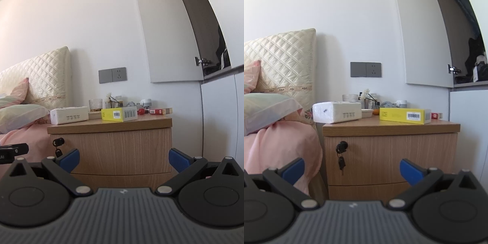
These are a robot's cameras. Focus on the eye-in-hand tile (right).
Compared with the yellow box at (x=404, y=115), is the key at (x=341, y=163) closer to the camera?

Yes.

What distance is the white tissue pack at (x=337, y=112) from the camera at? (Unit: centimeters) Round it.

I'd estimate 40 cm.

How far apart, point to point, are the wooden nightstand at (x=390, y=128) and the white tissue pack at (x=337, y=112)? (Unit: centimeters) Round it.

That's roughly 15 cm.

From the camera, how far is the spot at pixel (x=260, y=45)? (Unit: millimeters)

Close to 572 mm.

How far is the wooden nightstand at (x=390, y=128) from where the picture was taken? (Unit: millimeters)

Approximately 368 mm.

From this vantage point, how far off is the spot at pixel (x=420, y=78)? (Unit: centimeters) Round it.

The depth is 81 cm.

